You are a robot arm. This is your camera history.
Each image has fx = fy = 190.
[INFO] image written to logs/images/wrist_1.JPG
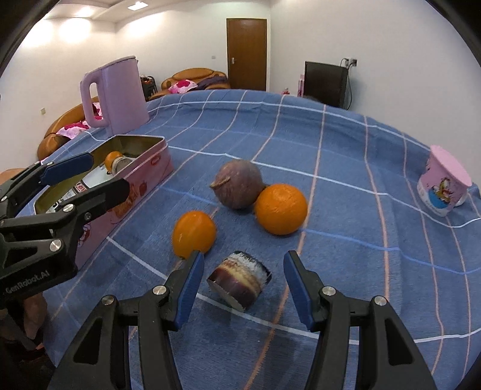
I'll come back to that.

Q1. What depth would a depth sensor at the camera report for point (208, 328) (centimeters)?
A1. 10.5 centimetres.

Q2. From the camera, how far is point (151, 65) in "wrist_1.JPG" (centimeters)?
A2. 283.9 centimetres.

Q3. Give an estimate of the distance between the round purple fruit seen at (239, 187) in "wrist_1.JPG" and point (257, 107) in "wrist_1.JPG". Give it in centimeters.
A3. 26.4 centimetres.

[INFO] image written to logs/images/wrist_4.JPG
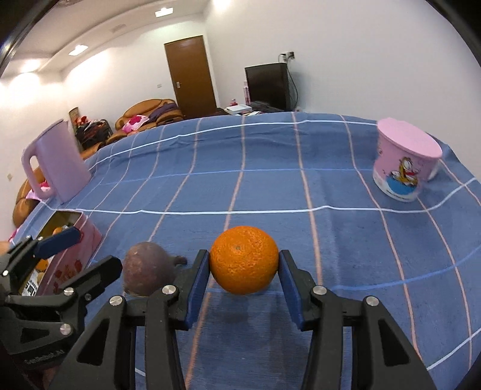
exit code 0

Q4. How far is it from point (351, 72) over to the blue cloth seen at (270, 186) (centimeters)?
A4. 107.7 centimetres.

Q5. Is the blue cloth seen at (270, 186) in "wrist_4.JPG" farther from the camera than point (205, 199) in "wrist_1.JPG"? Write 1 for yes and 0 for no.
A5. 1

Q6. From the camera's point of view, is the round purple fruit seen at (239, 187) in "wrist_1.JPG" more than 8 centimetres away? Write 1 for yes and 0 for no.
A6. 1

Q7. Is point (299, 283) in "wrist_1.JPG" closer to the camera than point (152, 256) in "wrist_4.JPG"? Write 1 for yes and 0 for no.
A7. 1

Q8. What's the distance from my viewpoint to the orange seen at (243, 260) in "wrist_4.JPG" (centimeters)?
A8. 10.2 centimetres.

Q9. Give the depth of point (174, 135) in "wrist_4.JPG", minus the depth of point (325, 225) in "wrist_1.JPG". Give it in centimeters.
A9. 16.2 centimetres.

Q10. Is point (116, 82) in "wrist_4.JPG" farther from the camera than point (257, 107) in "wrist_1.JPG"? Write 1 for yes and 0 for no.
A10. 1

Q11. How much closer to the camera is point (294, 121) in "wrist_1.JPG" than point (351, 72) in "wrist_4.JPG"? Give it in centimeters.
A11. 40.3 centimetres.

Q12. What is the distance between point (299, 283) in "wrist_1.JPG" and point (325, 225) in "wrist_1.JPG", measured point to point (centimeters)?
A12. 10.2 centimetres.

